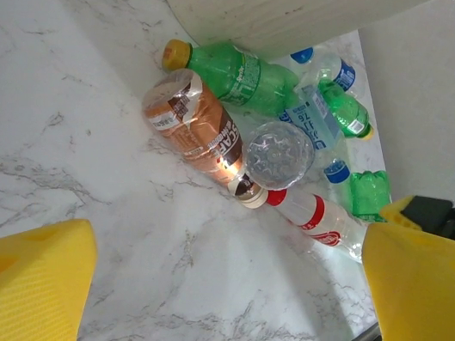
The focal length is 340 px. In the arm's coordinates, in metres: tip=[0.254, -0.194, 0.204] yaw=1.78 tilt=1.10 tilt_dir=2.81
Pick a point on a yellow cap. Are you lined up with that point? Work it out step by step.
Yellow cap: pixel (176, 55)
Spot straight below the gripper: (25, 245)
Offset right in the picture ≈ 0.087 m
Offset up in the picture ≈ 0.176 m
Picture right, in the arm's axes = (cos(yaw), sin(yaw)) = (cos(1.78), sin(1.78)) = (-0.208, 0.978)
Picture up, in the arm's axes = (-sin(yaw), cos(yaw)) = (-0.978, -0.208)
Move = offset right × picture right + offset up × picture up = 0.087 × (-0.208, 0.978) + 0.176 × (-0.978, -0.208) = (-0.190, 0.048) m
New position = tip + move = (0.254, -0.194) + (-0.190, 0.048) = (0.064, -0.146) m
Length of the move = √((-0.190)² + 0.048²) = 0.196 m
Lined up (within 0.02 m)? 0.196 ≥ 0.02, so no
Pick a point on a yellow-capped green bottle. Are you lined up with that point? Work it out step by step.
Yellow-capped green bottle: pixel (256, 85)
Spot straight below the gripper: (25, 245)
Offset right in the picture ≈ 0.171 m
Offset up in the picture ≈ 0.165 m
Picture right, in the arm's axes = (cos(yaw), sin(yaw)) = (cos(1.78), sin(1.78)) = (-0.208, 0.978)
Picture up, in the arm's axes = (-sin(yaw), cos(yaw)) = (-0.978, -0.208)
Move = offset right × picture right + offset up × picture up = 0.171 × (-0.208, 0.978) + 0.165 × (-0.978, -0.208) = (-0.197, 0.133) m
New position = tip + move = (0.254, -0.194) + (-0.197, 0.133) = (0.057, -0.061) m
Length of the move = √((-0.197)² + 0.133²) = 0.238 m
Lined up (within 0.02 m)? 0.238 ≥ 0.02, so no
